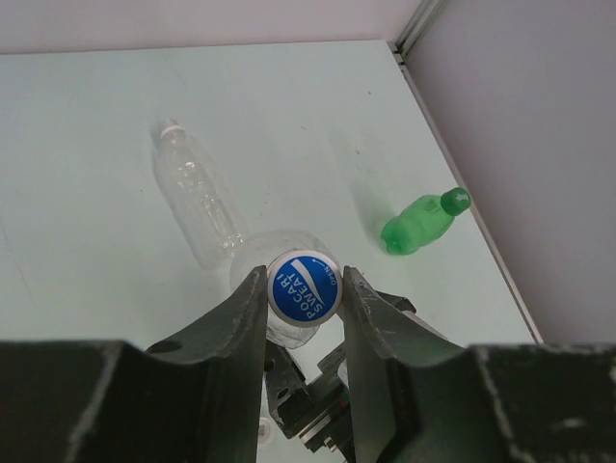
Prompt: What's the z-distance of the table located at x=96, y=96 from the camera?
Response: 0.527 metres

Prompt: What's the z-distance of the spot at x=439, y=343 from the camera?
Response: 0.075 metres

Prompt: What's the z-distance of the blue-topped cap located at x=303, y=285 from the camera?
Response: 0.130 metres

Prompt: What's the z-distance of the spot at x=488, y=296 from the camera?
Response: 0.611 metres

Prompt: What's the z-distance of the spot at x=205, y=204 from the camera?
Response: 0.518 metres

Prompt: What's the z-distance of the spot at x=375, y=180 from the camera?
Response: 0.623 metres

